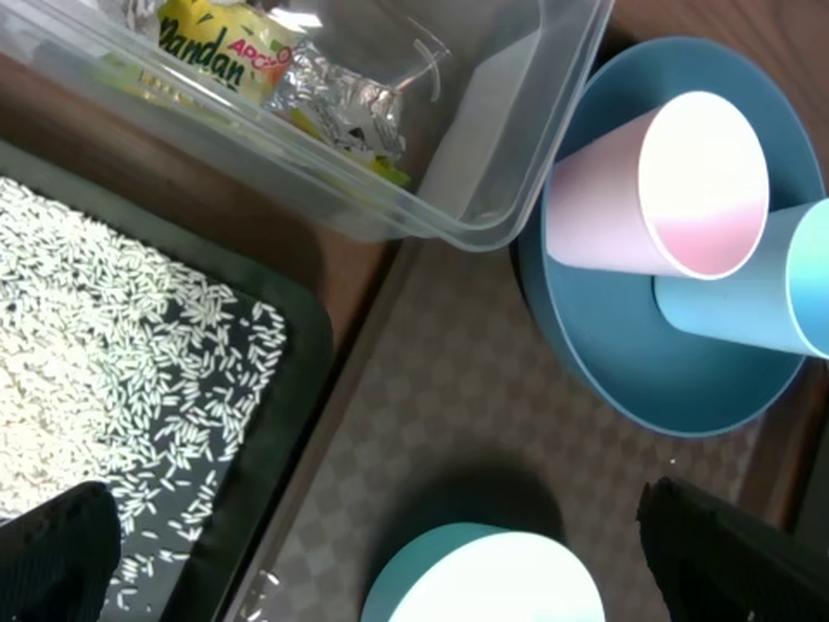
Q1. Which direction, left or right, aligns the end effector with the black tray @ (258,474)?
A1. left

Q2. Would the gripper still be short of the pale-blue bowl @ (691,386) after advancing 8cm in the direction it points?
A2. yes

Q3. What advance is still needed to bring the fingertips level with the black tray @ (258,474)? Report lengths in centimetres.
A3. 12.0cm

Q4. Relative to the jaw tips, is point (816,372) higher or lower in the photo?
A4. higher

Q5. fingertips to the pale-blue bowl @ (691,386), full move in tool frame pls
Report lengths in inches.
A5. right 7.1in; down 4.1in; forward 7.7in

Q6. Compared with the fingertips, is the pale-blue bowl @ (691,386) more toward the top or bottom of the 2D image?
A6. top

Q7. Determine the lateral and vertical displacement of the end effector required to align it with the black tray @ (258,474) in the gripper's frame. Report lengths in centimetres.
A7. left 5.2cm; down 10.1cm

